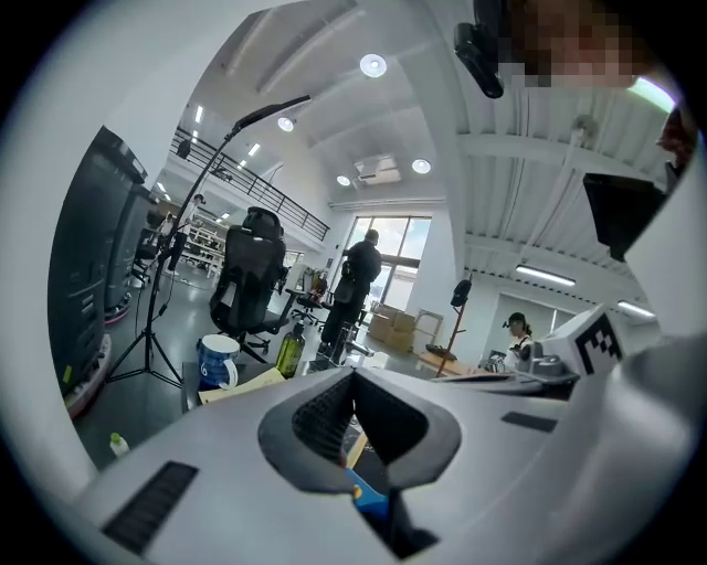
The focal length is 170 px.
Input: If you measured straight from point (343, 136) to point (496, 189) with a ruler, what would you get?
Output: 508 cm
Input: Find the distance between point (239, 319) and point (283, 183).
Output: 613 cm
Input: Estimate the distance between the camera and point (463, 146).
Output: 109 cm
Input: distance from camera to point (440, 321)?
Output: 422 cm
Input: Is point (496, 189) or is point (283, 183) the farther one from the camera?
Output: Point (283, 183)
Input: Looking at this photo, what's the depth of point (389, 161)?
Output: 451 cm
Input: In this image, is point (239, 319) over 40 cm away from the camera?
Output: Yes
Input: What is the true 3D distance from point (463, 146) to point (440, 321)?
Output: 412 cm
